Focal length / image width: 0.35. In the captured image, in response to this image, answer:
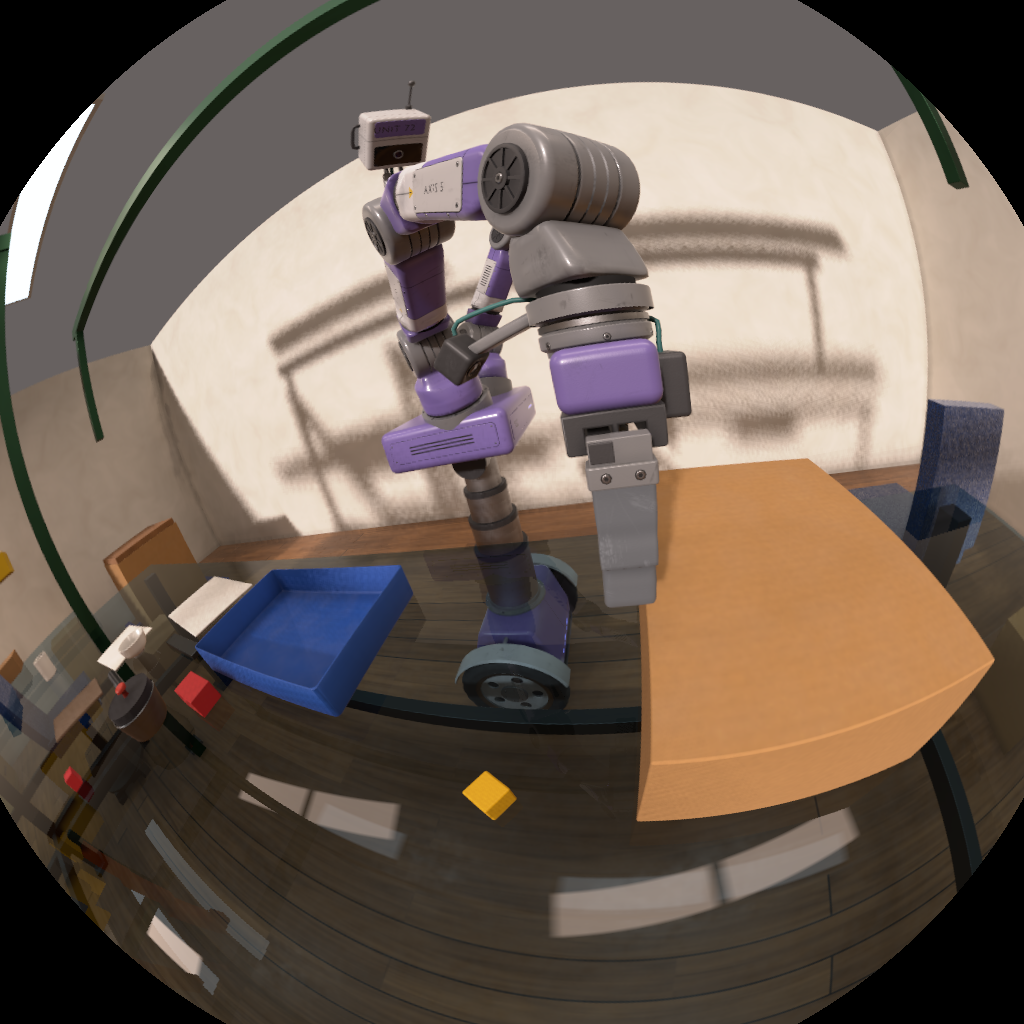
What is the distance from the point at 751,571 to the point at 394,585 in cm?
43.7

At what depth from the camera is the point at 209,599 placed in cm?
64.5

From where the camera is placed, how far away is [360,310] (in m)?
2.073

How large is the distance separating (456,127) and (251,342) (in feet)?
7.967

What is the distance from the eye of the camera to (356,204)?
65.89 inches

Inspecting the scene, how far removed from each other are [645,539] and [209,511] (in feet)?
17.135

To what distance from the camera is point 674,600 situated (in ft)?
0.724

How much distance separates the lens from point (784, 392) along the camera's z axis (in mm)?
1777

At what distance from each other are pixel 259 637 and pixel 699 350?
2.414m

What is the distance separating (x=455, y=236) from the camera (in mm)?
1749

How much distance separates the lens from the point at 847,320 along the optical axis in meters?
1.388

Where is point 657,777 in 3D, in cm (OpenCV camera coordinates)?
(7.4, 13.5, 13.3)

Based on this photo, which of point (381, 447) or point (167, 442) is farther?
point (167, 442)

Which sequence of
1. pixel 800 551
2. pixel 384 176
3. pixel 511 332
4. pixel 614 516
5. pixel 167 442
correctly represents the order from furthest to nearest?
pixel 167 442 → pixel 384 176 → pixel 800 551 → pixel 511 332 → pixel 614 516

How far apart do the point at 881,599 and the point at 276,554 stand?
12.456 feet

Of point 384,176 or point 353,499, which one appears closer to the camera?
point 384,176

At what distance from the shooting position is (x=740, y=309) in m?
1.622

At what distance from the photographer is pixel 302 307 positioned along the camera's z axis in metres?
2.106

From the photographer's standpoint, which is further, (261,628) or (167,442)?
(167,442)

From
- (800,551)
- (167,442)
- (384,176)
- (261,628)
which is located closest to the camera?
(800,551)

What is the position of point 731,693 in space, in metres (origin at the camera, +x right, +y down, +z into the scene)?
(0.116, 0.096, 0.145)

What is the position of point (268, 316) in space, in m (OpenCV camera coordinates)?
(-2.061, -1.654, 2.169)

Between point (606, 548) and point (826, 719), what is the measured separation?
154 mm
